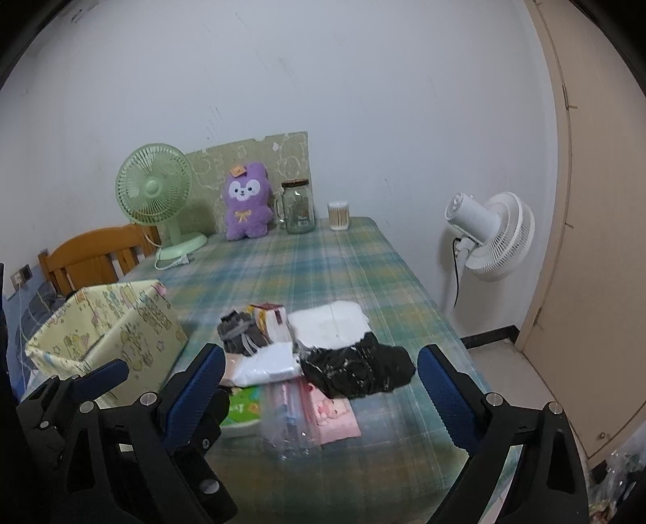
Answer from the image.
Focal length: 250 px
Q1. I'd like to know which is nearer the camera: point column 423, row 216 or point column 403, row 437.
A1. point column 403, row 437

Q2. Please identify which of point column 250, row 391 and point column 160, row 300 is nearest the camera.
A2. point column 250, row 391

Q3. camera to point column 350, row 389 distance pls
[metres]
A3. 0.200 m

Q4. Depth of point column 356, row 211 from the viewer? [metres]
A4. 0.750 m

